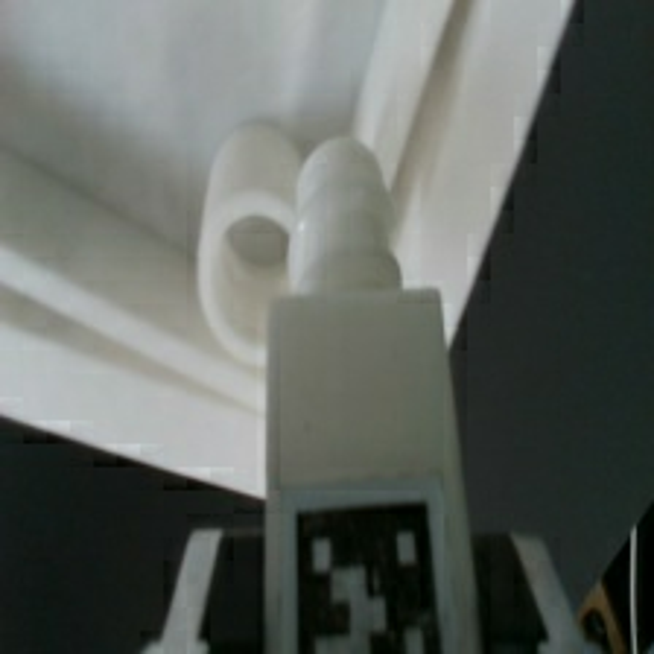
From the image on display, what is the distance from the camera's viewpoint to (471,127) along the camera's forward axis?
122 millimetres

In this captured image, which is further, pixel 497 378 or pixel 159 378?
pixel 497 378

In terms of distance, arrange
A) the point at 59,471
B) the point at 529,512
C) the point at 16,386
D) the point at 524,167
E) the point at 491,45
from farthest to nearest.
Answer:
the point at 529,512, the point at 59,471, the point at 524,167, the point at 16,386, the point at 491,45

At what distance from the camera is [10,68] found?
0.428ft

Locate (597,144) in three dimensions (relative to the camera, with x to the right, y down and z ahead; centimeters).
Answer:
(9.2, -3.5, 16.0)

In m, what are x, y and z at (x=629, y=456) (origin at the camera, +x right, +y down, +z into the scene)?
(0.140, 0.036, 0.218)

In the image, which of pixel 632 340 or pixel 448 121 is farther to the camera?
pixel 632 340

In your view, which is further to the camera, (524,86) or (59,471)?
(59,471)

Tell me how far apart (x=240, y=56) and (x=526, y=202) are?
0.338 ft

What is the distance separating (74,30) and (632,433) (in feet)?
0.780

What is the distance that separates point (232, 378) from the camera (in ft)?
0.487

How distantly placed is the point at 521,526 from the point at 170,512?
16.5 cm

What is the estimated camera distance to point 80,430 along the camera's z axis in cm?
14.4

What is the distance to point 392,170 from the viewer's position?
126mm

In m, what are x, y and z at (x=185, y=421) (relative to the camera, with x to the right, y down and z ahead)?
(-0.047, 0.018, 0.149)

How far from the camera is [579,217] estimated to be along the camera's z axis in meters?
0.170

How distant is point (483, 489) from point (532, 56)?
128 mm

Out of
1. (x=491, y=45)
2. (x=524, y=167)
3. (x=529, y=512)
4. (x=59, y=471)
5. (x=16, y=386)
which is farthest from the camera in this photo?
(x=529, y=512)

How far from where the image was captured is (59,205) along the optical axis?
5.52 inches

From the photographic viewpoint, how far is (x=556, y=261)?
0.176 meters

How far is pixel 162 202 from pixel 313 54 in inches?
2.19

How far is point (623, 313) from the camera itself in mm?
187
